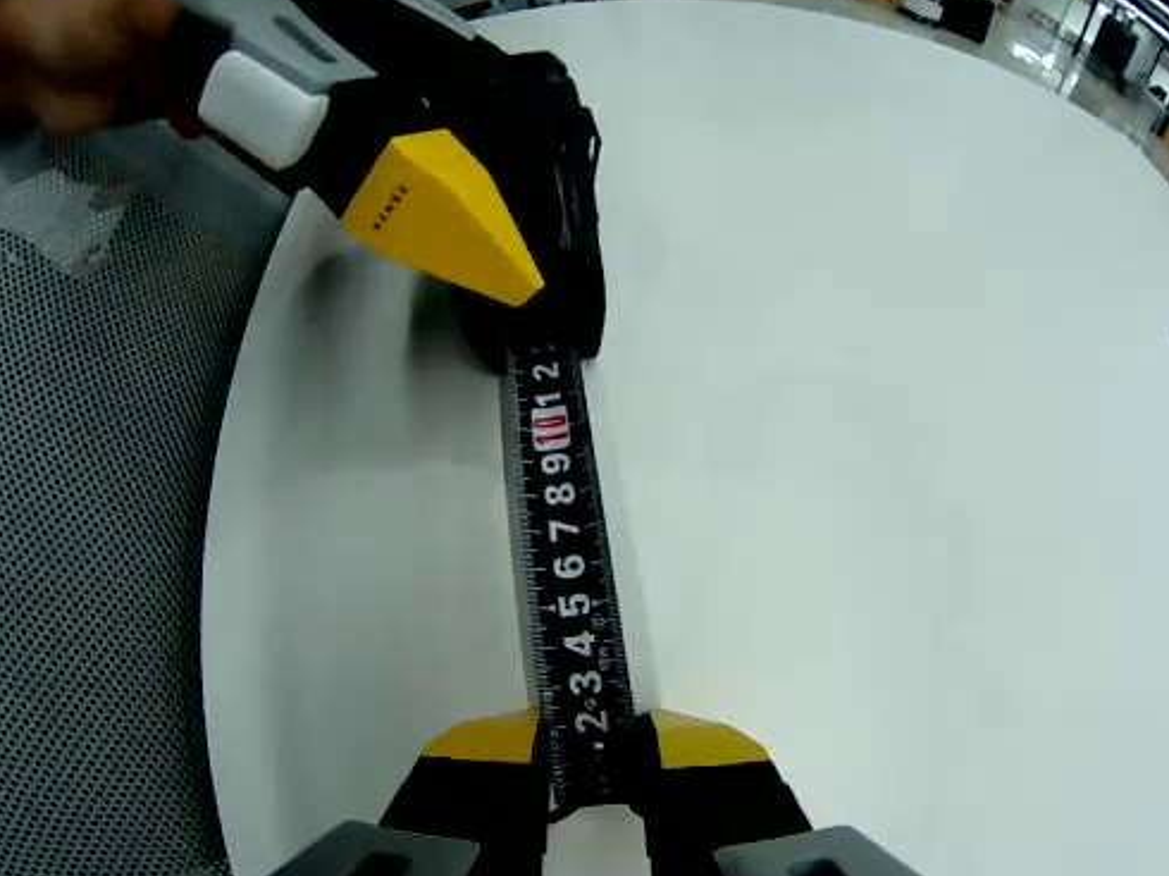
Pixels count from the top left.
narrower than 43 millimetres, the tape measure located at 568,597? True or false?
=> true
